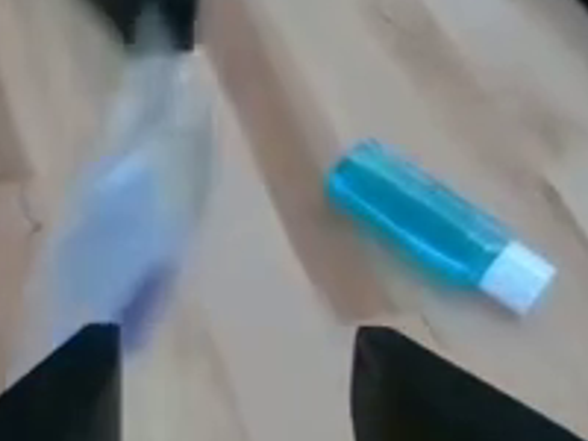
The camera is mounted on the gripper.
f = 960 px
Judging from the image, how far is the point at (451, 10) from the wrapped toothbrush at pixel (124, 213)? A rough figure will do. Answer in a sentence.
The distance is about 434 mm.

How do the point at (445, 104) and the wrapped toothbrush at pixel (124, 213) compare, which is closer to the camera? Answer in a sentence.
It looks like the wrapped toothbrush at pixel (124, 213) is nearer.

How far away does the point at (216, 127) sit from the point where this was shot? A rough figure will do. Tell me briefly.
Roughly 412 mm from the viewpoint.

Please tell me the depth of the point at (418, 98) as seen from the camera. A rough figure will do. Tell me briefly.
Estimated at 461 mm.

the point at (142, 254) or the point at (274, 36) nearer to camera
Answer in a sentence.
That's the point at (142, 254).

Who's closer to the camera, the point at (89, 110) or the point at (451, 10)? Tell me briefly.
The point at (89, 110), I think.

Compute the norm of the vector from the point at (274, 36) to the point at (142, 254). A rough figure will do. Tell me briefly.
Roughly 372 mm.

